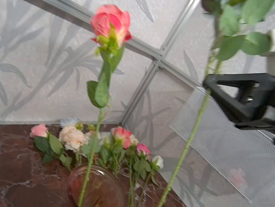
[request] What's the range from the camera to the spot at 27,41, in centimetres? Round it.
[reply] The spot at 27,41 sits about 49 cm away.
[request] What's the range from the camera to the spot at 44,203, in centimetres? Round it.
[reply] The spot at 44,203 sits about 40 cm away.
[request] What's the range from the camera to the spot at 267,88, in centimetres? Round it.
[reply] The spot at 267,88 sits about 28 cm away.
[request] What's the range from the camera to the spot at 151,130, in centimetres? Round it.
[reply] The spot at 151,130 sits about 93 cm away.
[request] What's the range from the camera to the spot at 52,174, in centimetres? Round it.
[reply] The spot at 52,174 sits about 48 cm away.
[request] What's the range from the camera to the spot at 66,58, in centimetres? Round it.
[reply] The spot at 66,58 sits about 60 cm away.
